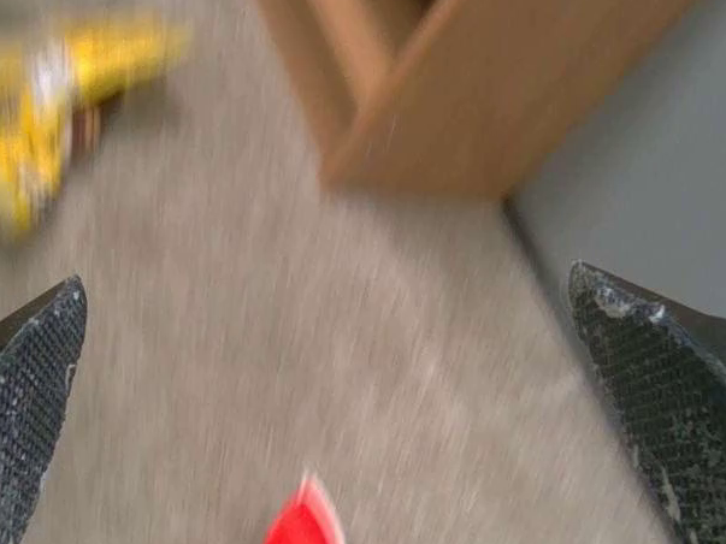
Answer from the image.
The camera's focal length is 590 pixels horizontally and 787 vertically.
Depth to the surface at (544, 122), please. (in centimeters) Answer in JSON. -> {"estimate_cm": 64.5}
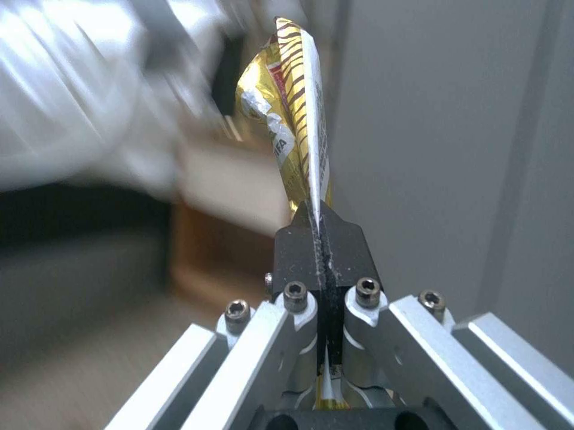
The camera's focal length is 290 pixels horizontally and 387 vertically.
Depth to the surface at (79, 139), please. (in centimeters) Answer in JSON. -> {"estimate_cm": 53.0}
